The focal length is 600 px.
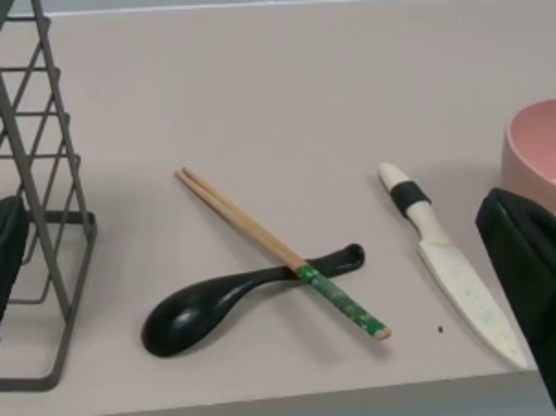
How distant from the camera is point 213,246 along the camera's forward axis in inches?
16.77

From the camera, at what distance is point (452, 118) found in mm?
592

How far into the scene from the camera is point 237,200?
18.50 inches

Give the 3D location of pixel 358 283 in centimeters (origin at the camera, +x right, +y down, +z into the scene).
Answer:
(5.3, 5.1, 40.7)

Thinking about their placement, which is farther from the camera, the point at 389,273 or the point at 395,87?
the point at 395,87

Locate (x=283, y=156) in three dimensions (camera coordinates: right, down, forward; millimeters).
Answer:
(3, -43, 524)

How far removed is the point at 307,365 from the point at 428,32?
532mm

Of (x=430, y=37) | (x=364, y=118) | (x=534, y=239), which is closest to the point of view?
(x=534, y=239)

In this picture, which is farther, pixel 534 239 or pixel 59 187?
pixel 59 187

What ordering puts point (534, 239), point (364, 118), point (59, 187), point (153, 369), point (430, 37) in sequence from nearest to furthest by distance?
point (534, 239) < point (153, 369) < point (59, 187) < point (364, 118) < point (430, 37)

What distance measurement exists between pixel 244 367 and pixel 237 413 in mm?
27

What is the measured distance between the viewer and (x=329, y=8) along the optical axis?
80.0cm

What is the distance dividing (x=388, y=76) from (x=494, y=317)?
0.344m

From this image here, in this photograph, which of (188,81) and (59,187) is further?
(188,81)

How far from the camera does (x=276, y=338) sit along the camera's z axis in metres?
0.365

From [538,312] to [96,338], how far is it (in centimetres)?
29.3

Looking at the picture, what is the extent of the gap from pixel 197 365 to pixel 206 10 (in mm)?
556

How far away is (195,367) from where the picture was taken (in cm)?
34.2

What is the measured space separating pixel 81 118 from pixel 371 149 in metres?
0.267

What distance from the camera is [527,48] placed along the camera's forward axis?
2.428ft

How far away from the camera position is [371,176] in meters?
0.508

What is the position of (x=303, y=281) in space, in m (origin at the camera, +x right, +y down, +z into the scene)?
(0.016, 0.049, 0.402)

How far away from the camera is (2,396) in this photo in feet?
1.033
